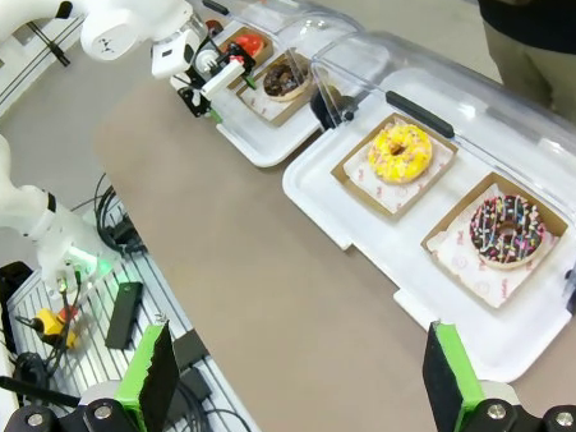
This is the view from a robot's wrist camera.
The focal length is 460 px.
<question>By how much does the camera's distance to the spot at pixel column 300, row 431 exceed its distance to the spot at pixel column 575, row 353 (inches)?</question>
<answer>3.7 inches.</answer>
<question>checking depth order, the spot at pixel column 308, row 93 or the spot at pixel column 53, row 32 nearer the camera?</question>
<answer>The spot at pixel column 308, row 93.</answer>
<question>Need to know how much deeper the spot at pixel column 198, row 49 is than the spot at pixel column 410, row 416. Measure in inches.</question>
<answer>8.2 inches.</answer>
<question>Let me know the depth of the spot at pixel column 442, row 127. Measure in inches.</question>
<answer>17.2 inches.</answer>
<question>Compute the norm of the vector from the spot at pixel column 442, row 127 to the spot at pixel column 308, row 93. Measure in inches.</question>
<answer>16.4 inches.</answer>
